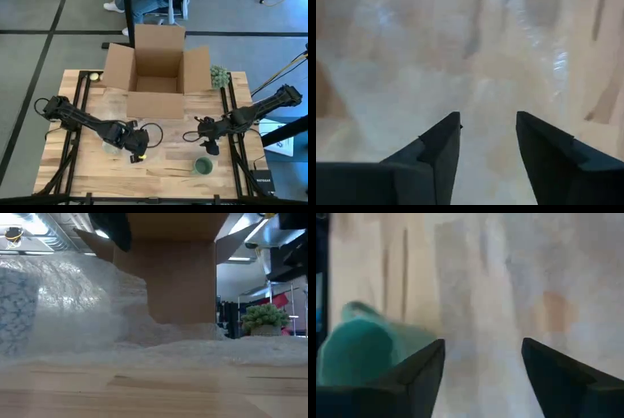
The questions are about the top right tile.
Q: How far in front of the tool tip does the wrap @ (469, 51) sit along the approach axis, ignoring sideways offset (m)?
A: 0.173 meters
